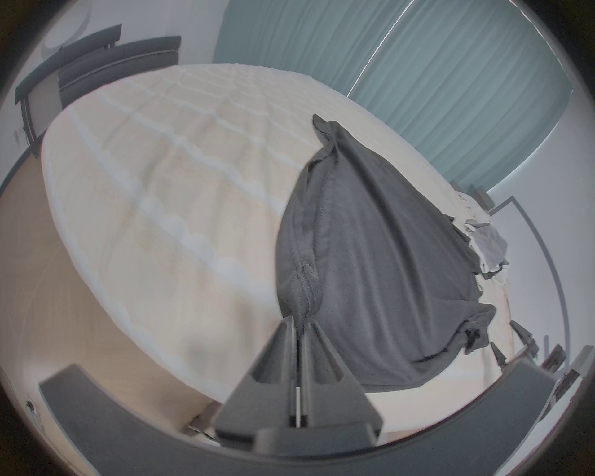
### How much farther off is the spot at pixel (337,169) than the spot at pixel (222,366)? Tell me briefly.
Looks like 5.6 in.

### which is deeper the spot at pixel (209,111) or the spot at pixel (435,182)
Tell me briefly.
The spot at pixel (435,182), it's more distant.

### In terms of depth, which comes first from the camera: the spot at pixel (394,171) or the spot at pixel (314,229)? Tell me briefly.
Looks like the spot at pixel (314,229).

